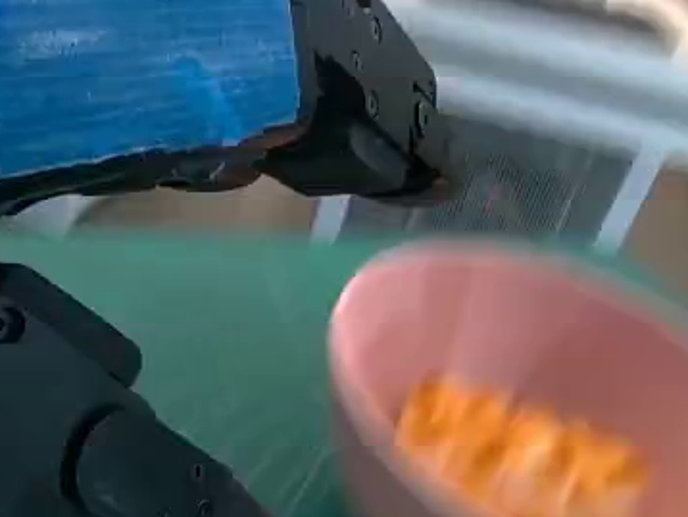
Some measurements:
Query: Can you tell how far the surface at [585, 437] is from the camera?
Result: 34.5 cm
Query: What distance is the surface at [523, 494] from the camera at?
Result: 31.4 cm
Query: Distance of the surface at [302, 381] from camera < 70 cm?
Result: yes
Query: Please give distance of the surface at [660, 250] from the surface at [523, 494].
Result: 203.8 cm
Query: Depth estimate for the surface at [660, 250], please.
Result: 217.5 cm
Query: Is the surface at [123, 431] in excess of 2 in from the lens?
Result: yes
